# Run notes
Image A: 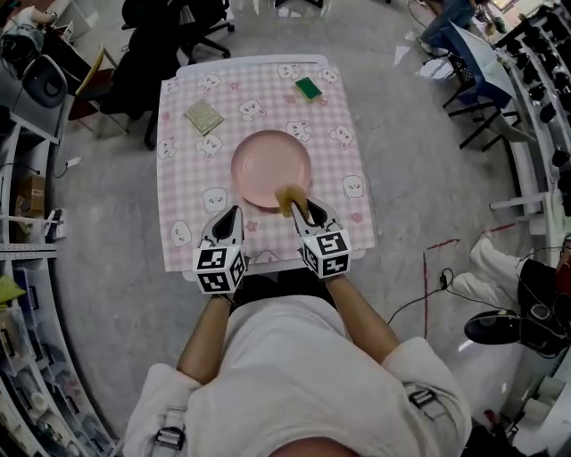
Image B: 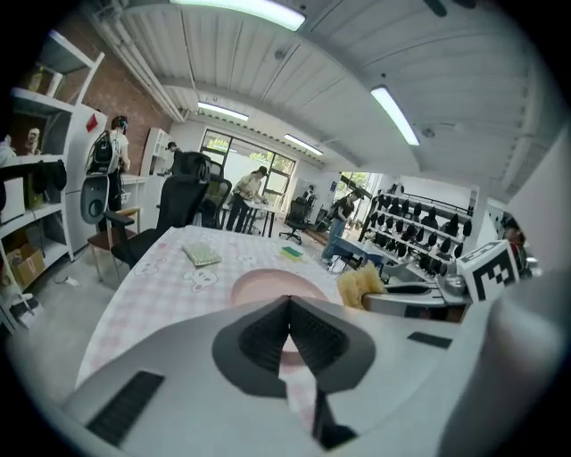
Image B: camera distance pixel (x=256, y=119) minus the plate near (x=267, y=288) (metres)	2.70
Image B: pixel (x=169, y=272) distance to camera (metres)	0.27
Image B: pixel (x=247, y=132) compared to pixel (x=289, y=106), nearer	pixel (x=289, y=106)
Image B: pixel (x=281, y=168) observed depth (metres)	4.76
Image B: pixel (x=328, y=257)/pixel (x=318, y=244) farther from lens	pixel (x=318, y=244)
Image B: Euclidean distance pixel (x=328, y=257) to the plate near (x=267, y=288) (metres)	2.58
